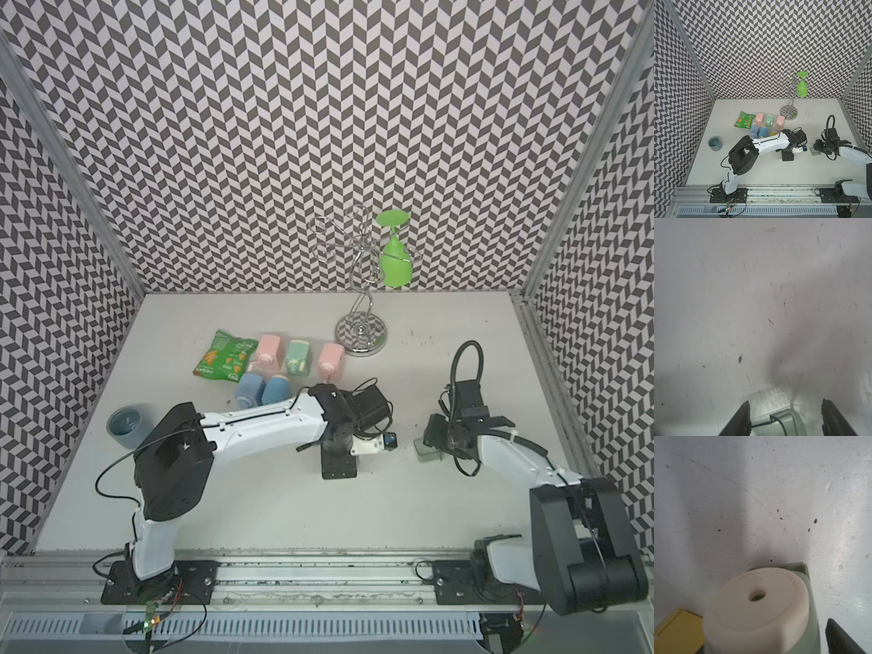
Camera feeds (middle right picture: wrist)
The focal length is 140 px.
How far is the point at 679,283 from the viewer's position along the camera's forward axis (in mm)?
139

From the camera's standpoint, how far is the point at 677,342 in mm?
145

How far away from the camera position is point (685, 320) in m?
0.14

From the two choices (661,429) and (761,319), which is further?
(661,429)

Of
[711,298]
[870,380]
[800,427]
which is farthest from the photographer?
[711,298]

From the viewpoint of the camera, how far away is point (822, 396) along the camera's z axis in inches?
3.84

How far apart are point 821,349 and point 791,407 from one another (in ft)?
0.17

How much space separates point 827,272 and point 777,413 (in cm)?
11.0

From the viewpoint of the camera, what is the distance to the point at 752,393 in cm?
11.9

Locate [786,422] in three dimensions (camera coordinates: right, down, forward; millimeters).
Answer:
(19, 74, 110)

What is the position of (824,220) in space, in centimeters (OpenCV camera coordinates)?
(4.2, -6.8, 9.0)

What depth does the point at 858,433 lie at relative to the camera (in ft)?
0.30

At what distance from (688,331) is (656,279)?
0.207ft

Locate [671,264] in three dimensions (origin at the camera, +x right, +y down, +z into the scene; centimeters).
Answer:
(-8.9, -5.7, 14.1)

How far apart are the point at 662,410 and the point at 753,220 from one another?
20.5cm

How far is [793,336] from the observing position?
0.10 meters

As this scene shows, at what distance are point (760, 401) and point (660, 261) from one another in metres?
0.16

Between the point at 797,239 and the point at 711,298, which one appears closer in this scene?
the point at 797,239

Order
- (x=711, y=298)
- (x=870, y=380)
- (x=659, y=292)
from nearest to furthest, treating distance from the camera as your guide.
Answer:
(x=870, y=380)
(x=711, y=298)
(x=659, y=292)

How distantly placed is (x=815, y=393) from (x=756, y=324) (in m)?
0.07

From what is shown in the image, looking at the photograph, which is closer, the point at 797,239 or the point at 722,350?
the point at 797,239

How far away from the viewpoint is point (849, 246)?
0.279 feet

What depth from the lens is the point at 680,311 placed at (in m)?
0.14
